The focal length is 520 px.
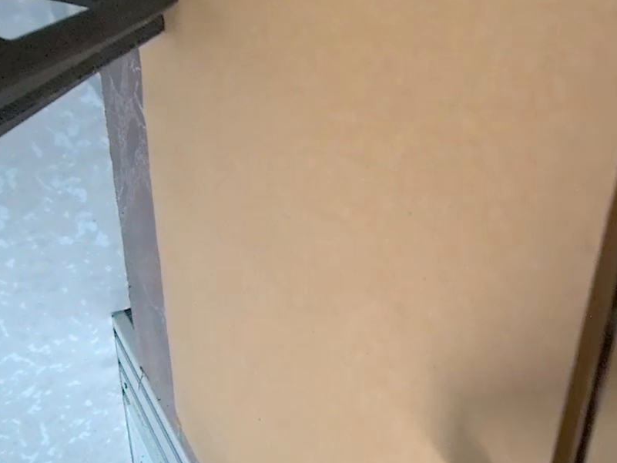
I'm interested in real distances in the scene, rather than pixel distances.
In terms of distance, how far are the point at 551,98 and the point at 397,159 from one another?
0.040 metres

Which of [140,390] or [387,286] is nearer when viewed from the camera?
[387,286]

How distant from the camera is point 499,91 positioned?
3.12 inches

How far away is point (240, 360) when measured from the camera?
0.719ft

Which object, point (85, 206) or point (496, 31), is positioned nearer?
point (496, 31)

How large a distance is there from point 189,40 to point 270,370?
4.49 inches

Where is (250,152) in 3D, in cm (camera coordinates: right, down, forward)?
(-1.6, -2.3, 17.4)

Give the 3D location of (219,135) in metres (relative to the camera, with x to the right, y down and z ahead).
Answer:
(-0.028, -0.031, 0.196)

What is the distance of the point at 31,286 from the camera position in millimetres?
458

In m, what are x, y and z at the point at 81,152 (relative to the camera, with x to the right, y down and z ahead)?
(-0.155, -0.053, 0.436)

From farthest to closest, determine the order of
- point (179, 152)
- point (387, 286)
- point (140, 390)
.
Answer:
point (140, 390)
point (179, 152)
point (387, 286)

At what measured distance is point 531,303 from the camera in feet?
0.263

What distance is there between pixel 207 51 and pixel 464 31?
0.403 ft

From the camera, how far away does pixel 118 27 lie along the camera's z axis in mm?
197

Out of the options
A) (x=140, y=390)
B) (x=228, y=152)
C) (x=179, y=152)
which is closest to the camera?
(x=228, y=152)

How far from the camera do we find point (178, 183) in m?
0.251

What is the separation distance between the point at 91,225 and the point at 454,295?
0.406 meters

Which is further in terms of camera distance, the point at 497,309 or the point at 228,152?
the point at 228,152

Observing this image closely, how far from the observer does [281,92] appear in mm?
148

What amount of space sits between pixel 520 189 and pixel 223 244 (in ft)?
0.487

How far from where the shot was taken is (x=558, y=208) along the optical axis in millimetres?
73

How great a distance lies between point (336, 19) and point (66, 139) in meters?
0.353

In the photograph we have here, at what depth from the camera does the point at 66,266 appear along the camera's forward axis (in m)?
0.463
